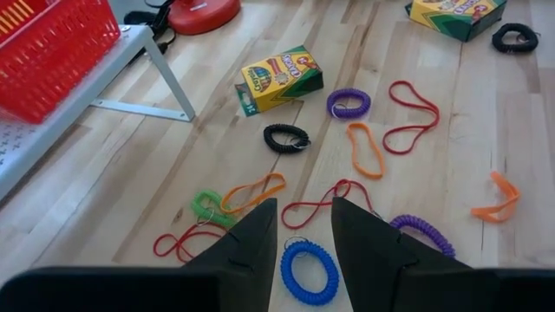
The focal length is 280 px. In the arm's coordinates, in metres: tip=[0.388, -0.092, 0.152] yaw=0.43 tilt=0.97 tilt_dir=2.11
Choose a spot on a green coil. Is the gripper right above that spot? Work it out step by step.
Green coil: at (205, 211)
Spot straight below the gripper: (323, 288)
Error right in the picture ≈ -0.122 m
Error up in the picture ≈ 0.081 m
Picture right, in the arm's axes = (cos(yaw), sin(yaw)) = (cos(0.43), sin(0.43)) = (0.909, 0.417)
Picture up, in the arm's axes = (-sin(yaw), cos(yaw)) = (-0.417, 0.909)
Move = error right × picture right + error up × picture up = -0.122 × (0.909, 0.417) + 0.081 × (-0.417, 0.909) = (-0.145, 0.023) m
New position = tip + move = (0.388, -0.092) + (-0.145, 0.023) = (0.243, -0.069) m
Distance to move = √((-0.145)² + 0.023²) = 0.147 m
Lined up (within 0.02 m)? 0.147 ≥ 0.02, so no
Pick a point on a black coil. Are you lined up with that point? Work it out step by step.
Black coil: at (278, 128)
Spot straight below the gripper: (323, 288)
Error right in the picture ≈ -0.040 m
Error up in the picture ≈ 0.187 m
Picture right, in the arm's axes = (cos(yaw), sin(yaw)) = (cos(0.43), sin(0.43)) = (0.909, 0.417)
Picture up, in the arm's axes = (-sin(yaw), cos(yaw)) = (-0.417, 0.909)
Move = error right × picture right + error up × picture up = -0.040 × (0.909, 0.417) + 0.187 × (-0.417, 0.909) = (-0.114, 0.153) m
New position = tip + move = (0.388, -0.092) + (-0.114, 0.153) = (0.274, 0.061) m
Distance to move = √((-0.114)² + 0.153²) = 0.191 m
Lined up (within 0.02 m)? 0.191 ≥ 0.02, so no
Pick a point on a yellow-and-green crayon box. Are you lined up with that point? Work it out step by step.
Yellow-and-green crayon box: at (282, 77)
Spot straight below the gripper: (323, 288)
Error right in the picture ≈ -0.032 m
Error up in the picture ≈ 0.257 m
Picture right, in the arm's axes = (cos(yaw), sin(yaw)) = (cos(0.43), sin(0.43)) = (0.909, 0.417)
Picture up, in the arm's axes = (-sin(yaw), cos(yaw)) = (-0.417, 0.909)
Move = error right × picture right + error up × picture up = -0.032 × (0.909, 0.417) + 0.257 × (-0.417, 0.909) = (-0.136, 0.220) m
New position = tip + move = (0.388, -0.092) + (-0.136, 0.220) = (0.252, 0.128) m
Distance to move = √((-0.136)² + 0.220²) = 0.259 m
Lined up (within 0.02 m)? 0.259 ≥ 0.02, so no
